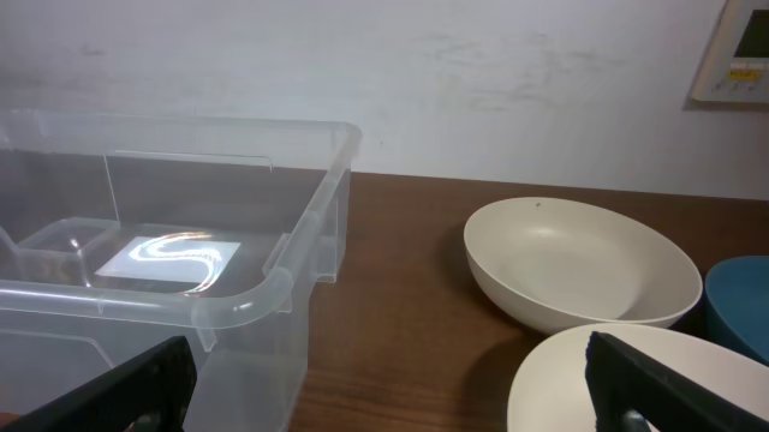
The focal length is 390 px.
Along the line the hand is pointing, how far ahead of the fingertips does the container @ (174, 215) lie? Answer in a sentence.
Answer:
To be level with the container @ (174, 215), the gripper must still advance 344mm.
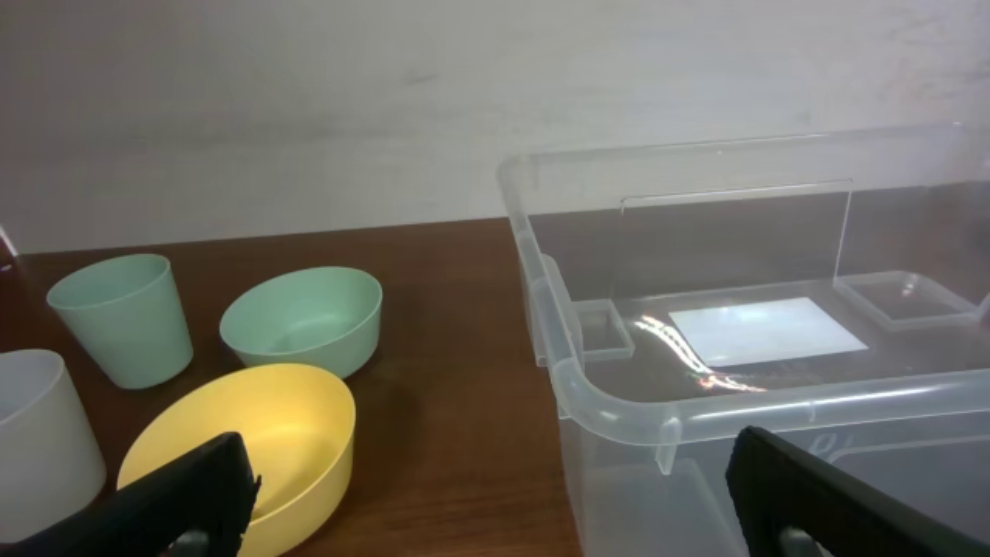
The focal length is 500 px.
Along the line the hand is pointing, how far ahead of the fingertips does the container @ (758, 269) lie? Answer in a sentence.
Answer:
To be level with the container @ (758, 269), the gripper must still advance 325mm.
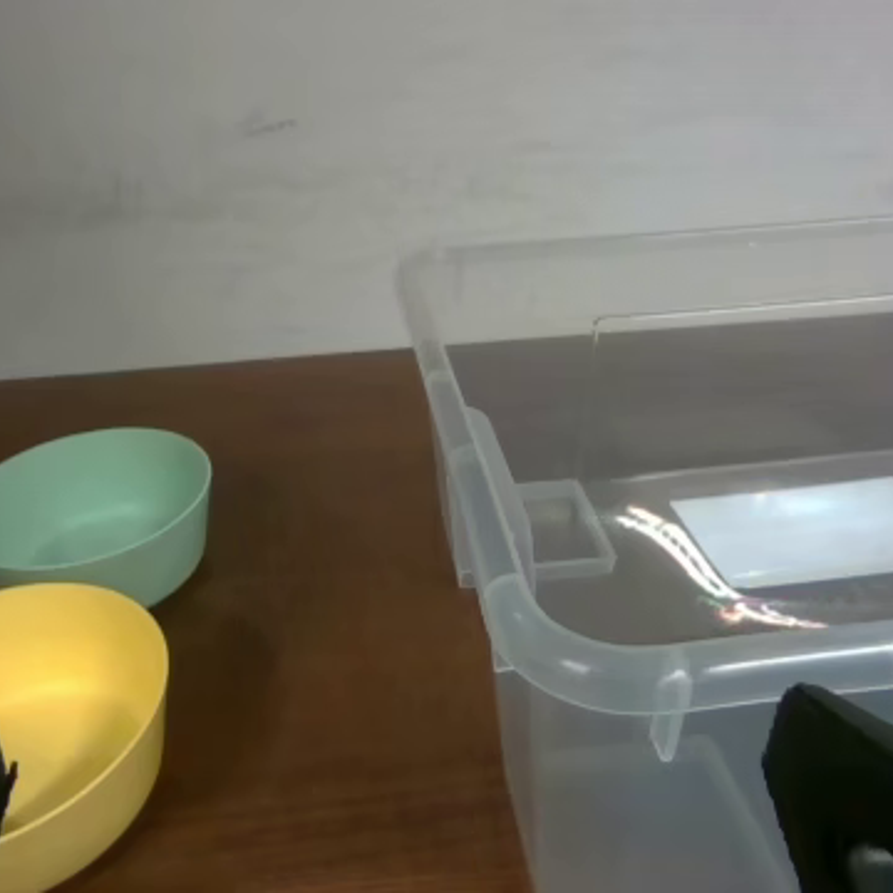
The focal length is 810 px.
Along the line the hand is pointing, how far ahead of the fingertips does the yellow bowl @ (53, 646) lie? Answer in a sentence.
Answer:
To be level with the yellow bowl @ (53, 646), the gripper must still advance 179mm.
